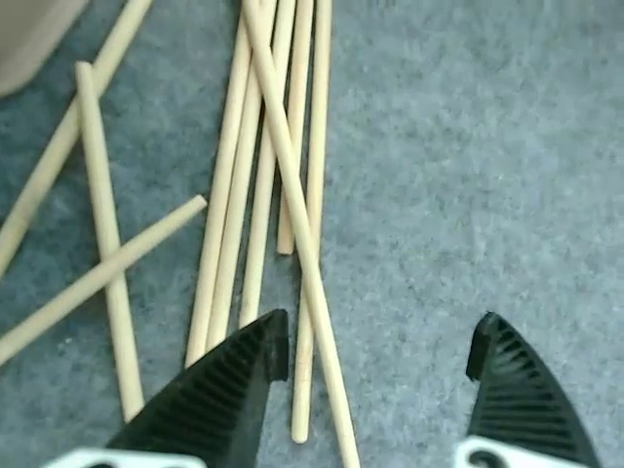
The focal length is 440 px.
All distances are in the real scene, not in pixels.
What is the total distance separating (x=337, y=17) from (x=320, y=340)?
12.6 cm

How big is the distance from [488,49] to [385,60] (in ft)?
0.169

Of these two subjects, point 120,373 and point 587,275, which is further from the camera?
point 587,275

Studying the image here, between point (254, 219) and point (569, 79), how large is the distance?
0.539ft

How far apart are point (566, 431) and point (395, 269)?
0.319 feet

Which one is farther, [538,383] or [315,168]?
[315,168]

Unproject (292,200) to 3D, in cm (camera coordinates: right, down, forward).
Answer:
(-1.2, -1.2, 16.0)

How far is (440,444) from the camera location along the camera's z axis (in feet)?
0.566

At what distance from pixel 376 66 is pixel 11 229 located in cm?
14.2

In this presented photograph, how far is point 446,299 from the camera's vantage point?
17.9 cm

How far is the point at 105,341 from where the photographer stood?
0.144 m

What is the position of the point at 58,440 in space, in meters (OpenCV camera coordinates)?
(-0.084, 0.064, 0.137)

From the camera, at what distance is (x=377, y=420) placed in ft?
0.545

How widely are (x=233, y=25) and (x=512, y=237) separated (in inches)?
5.59

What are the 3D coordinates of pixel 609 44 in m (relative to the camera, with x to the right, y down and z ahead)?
(0.144, -0.096, 0.222)

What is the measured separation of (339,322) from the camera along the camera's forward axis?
165 mm

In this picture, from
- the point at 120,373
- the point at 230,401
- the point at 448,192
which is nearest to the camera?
the point at 230,401

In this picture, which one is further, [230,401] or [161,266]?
[161,266]

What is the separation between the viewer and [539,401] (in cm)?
8.8

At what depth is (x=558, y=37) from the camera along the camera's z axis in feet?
0.685

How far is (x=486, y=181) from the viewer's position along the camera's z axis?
19.0cm

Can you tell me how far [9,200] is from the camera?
0.139 metres

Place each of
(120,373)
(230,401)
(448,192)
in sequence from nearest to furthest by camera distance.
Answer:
(230,401) < (120,373) < (448,192)
